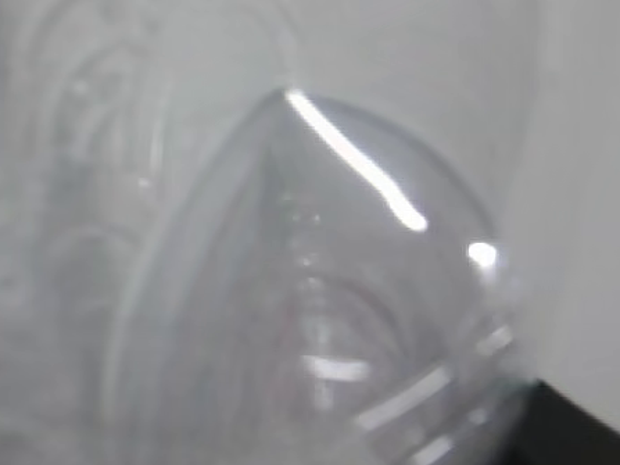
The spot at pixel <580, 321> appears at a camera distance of 13.4 inches.
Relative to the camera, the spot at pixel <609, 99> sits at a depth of 14.3 inches.
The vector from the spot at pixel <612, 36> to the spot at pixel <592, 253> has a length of 4.7 inches.
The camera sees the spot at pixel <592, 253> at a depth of 13.6 inches.
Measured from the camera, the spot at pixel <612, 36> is 14.6 inches away.
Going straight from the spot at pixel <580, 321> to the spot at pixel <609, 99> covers 4.6 inches.
